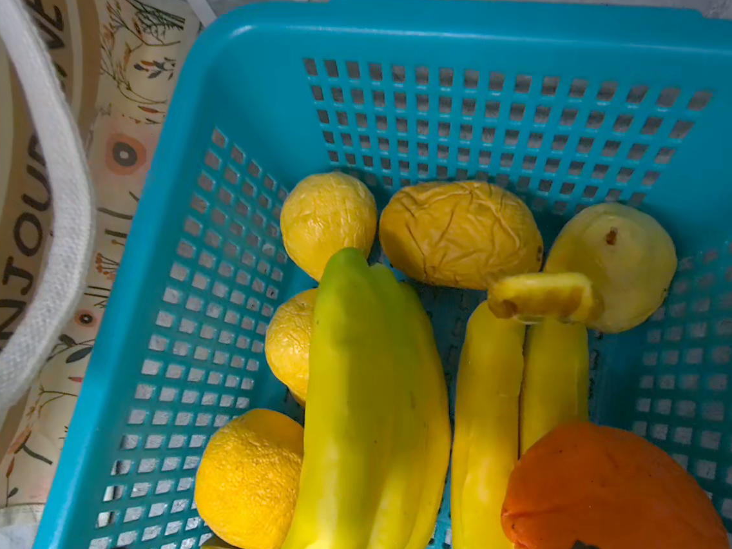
[request] If a person looks straight into the lens, is the wrinkled yellow-orange fruit seen at <457, 233> on their right side relative to the yellow fruit seen at <247, 480>?
[reply] No.
[request] Counting the wrinkled yellow-orange fruit seen at <457, 233> and the yellow fruit seen at <247, 480>, how many lie further right in the image than the yellow fruit seen at <247, 480>: one or none?
[reply] One.
